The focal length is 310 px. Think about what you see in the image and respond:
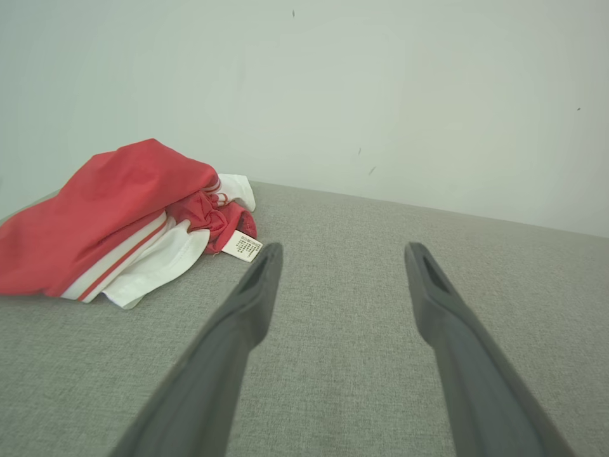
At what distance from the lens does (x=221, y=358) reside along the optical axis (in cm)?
6.8

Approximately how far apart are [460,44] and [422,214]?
304 mm

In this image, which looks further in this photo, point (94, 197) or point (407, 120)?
point (407, 120)

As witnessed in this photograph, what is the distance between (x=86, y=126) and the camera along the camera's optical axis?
0.599m

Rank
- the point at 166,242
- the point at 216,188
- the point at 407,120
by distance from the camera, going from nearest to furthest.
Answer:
the point at 166,242 → the point at 216,188 → the point at 407,120

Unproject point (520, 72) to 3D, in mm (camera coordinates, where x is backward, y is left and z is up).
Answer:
(-494, -378, 276)

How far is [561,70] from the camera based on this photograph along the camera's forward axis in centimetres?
48.5

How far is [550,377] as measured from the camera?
0.698 feet

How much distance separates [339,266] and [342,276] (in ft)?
0.045

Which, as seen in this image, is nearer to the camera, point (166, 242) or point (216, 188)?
point (166, 242)

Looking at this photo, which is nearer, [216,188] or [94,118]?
[216,188]

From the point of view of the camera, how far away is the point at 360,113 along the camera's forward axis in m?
0.549

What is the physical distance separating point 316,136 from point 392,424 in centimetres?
49.1

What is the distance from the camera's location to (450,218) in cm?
43.3

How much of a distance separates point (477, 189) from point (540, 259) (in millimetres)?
272

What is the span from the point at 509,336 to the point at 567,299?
0.115 metres

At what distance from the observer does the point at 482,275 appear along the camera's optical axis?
0.310m

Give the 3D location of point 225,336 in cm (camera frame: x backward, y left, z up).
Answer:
(-7.2, 1.8, -2.5)

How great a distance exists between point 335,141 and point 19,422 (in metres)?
0.532

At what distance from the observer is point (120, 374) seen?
20.1 cm

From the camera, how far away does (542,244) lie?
0.393 meters

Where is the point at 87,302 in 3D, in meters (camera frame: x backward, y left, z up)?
(-0.244, 0.163, -0.056)

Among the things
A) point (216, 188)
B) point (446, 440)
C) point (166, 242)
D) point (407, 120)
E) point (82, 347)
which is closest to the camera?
point (446, 440)
